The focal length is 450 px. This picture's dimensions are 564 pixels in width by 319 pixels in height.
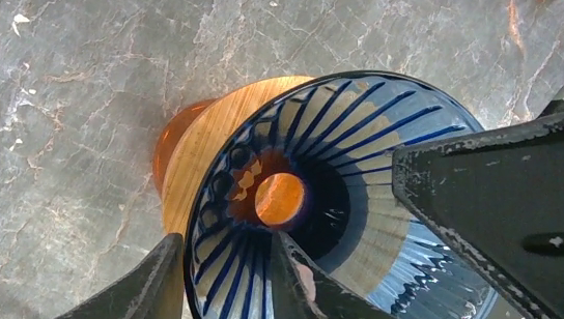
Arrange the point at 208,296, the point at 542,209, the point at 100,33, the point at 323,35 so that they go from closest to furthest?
1. the point at 542,209
2. the point at 208,296
3. the point at 100,33
4. the point at 323,35

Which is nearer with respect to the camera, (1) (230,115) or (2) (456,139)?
(2) (456,139)

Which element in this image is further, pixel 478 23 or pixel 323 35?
pixel 478 23

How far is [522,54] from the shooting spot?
1.272 ft

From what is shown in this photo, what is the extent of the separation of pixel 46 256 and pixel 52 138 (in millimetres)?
77

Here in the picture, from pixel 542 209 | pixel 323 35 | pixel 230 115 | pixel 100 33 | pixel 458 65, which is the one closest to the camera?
pixel 542 209

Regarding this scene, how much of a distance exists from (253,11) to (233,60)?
0.035 m

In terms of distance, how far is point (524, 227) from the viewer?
0.306 feet

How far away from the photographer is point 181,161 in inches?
6.13

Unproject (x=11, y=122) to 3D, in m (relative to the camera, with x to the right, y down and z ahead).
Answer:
(-0.164, -0.023, 0.256)

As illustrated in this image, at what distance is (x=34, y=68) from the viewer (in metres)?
0.258

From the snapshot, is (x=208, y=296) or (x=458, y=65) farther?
(x=458, y=65)

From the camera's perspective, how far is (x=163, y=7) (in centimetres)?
28.3

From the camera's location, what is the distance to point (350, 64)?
33.4 cm

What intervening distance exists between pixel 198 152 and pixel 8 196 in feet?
0.576

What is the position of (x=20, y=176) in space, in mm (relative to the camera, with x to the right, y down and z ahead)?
(-162, 10, 261)

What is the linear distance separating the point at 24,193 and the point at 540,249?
271 millimetres

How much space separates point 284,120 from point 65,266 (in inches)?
8.04

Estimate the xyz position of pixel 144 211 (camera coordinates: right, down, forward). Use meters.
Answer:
(-0.092, 0.035, 0.291)

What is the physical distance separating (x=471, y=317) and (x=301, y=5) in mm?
233

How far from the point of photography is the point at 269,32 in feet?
1.016

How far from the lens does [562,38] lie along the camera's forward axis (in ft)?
1.314

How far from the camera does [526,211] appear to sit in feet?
0.308
